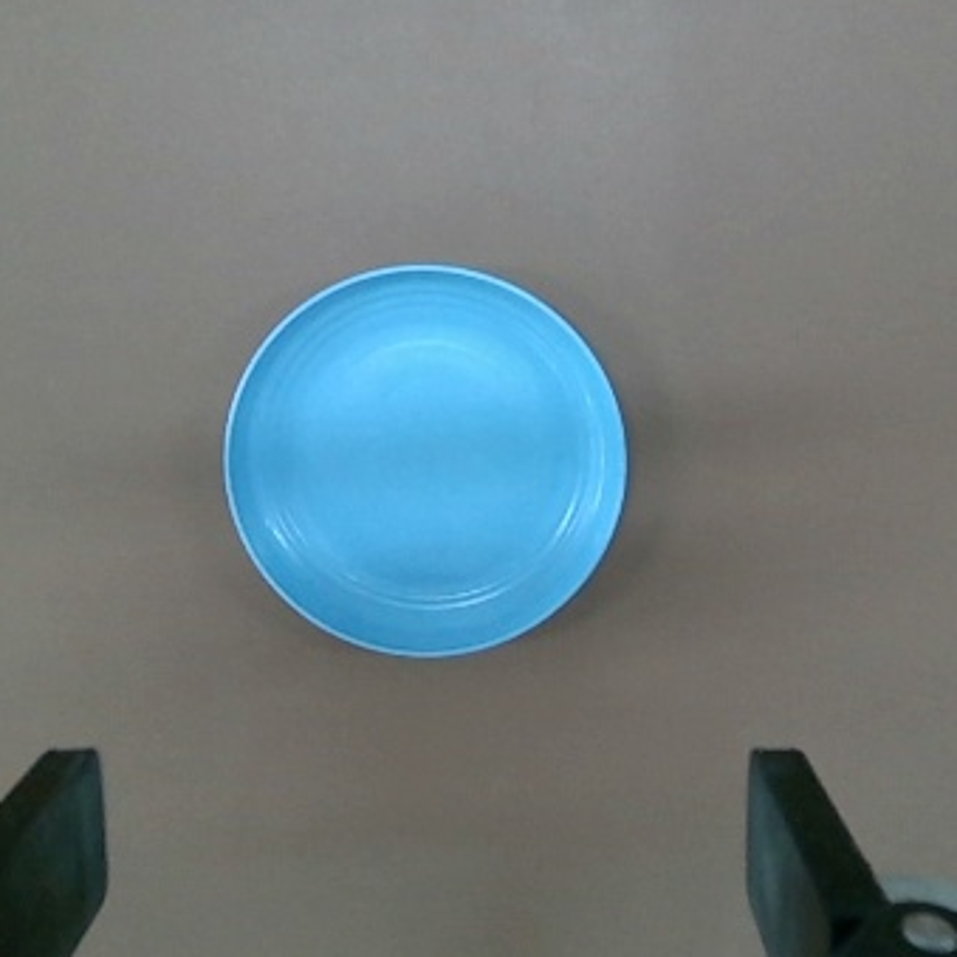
Along the tool's pointing axis, how far past the tip is the blue plate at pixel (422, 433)? Report lengths in inches. Round it. Reply in plain English.
Answer: 15 inches in the pointing direction.
Camera view: the blue plate left or right of the gripper? Reply in plain English.
Answer: left
